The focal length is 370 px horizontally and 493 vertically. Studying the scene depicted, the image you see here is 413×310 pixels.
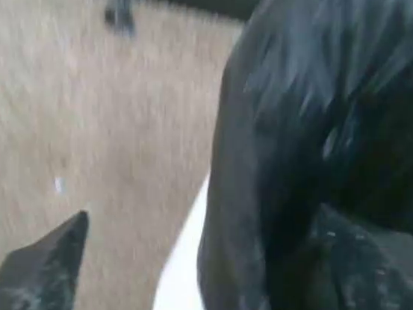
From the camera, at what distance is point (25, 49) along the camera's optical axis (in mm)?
430

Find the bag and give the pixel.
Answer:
[369, 120]

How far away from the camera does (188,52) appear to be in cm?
52.0

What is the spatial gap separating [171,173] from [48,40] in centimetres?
19.8

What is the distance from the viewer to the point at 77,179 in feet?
1.31

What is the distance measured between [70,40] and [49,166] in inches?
5.29

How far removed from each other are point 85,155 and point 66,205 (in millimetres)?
52

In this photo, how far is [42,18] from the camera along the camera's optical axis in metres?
0.45

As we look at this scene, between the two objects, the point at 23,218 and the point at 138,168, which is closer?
the point at 23,218

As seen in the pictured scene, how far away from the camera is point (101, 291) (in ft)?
1.20

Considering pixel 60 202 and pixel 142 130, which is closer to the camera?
pixel 60 202

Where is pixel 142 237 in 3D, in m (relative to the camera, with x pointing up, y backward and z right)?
(-0.070, -0.405, -0.073)

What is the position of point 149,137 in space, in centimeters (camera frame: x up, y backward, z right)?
(1.5, -45.1, -7.2)

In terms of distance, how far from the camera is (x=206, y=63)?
0.53 metres

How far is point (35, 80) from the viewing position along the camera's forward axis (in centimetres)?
42.2

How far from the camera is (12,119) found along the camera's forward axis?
39.6 centimetres

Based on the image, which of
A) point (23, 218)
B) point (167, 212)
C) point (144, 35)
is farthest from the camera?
point (144, 35)

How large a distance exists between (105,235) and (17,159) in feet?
0.38
